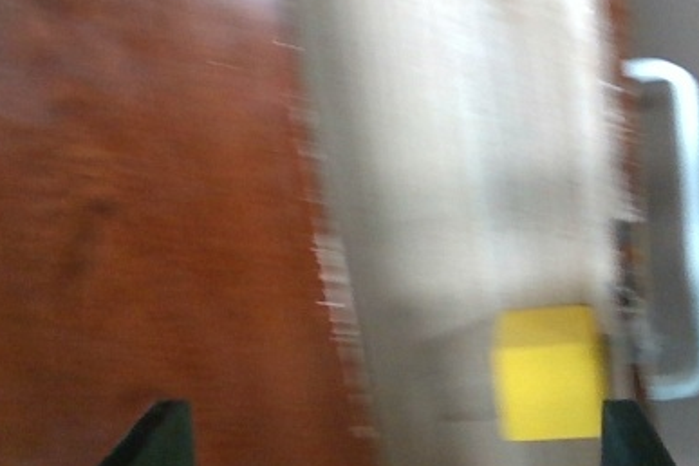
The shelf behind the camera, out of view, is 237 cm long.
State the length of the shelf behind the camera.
237 cm
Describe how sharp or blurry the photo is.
Blurry, with motion blur
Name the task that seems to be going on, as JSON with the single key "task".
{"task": "moving the gripper to pick up a yellow block"}
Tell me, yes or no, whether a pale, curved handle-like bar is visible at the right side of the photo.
Yes, it is.
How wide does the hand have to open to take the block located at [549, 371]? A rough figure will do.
0.05 meters
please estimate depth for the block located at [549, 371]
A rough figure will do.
0.30 meters
